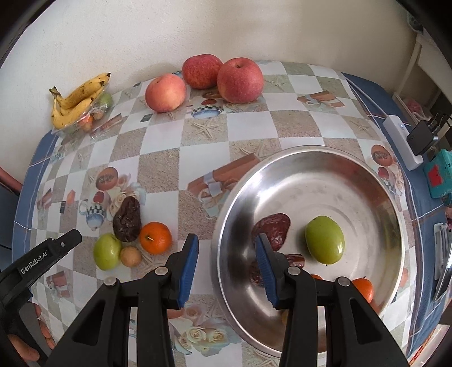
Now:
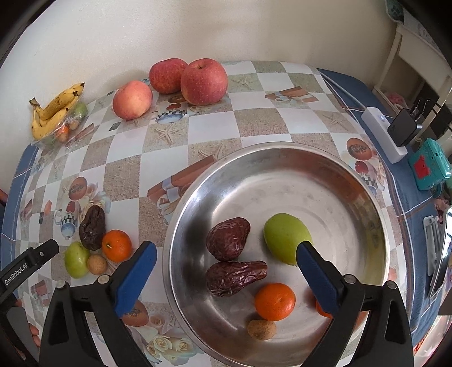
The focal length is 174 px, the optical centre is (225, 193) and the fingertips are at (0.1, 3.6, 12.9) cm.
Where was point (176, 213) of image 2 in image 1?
[225, 207]
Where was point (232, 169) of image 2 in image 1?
[275, 168]
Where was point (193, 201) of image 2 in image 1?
[241, 196]
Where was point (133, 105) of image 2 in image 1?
[169, 98]
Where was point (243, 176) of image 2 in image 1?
[284, 175]
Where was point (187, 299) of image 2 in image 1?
[230, 289]
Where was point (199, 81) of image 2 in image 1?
[238, 79]
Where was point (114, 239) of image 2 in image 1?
[155, 231]
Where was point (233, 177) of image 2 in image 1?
[275, 175]
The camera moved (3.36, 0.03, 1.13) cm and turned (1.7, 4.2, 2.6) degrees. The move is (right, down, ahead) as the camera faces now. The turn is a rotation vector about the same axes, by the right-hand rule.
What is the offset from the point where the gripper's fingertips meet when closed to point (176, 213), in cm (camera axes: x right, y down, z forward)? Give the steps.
Same point in image 1: (225, 207)
Lens distortion: small
Corrected for the turn = (225, 207) rotated by (-1.7, -4.2, -2.6) degrees = (213, 213)
Disparity in x = 213 − 176 = 37 px
Pixels from centre = 213 − 225 = -12 px
Depth = (focal length × move right − pixels from centre × move ahead) / disparity = (174 × 3.36 − (-12) × 1.13) / 37 = (584.64 − (-13.56)) / 37 = 598.2 / 37 = 16.2 cm
Right of the camera = (x − centre x) × depth / focal length = (176 − 225) × 16.2 / 174 = -4.6 cm
Down from the camera = (y − centre y) × depth / focal length = (213 − 193) × 16.2 / 174 = 1.9 cm
Offset = (right, down, depth) − fingertips = (-4.6, 1.9, 16.2) − (0.1, 3.6, 12.9) = (-4.7, -1.7, 3.3) cm
Would the fingertips close on that exact spot? no
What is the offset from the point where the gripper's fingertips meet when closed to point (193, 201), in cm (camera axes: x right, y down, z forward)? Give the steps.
Same point in image 1: (241, 196)
Lens distortion: small
Corrected for the turn = (241, 196) rotated by (-1.7, -4.2, -2.6) degrees = (228, 201)
Disparity in x = 228 − 193 = 35 px
Pixels from centre = 228 − 225 = 3 px
Depth = (focal length × move right − pixels from centre × move ahead) / disparity = (174 × 3.36 − 3 × 1.13) / 35 = (584.64 − 3.39) / 35 = 581.25 / 35 = 16.6 cm
Right of the camera = (x − centre x) × depth / focal length = (193 − 225) × 16.6 / 174 = -3.1 cm
Down from the camera = (y − centre y) × depth / focal length = (201 − 193) × 16.6 / 174 = 0.8 cm
Offset = (right, down, depth) − fingertips = (-3.1, 0.8, 16.6) − (0.1, 3.6, 12.9) = (-3.2, -2.8, 3.7) cm
Would the fingertips close on that exact spot? no
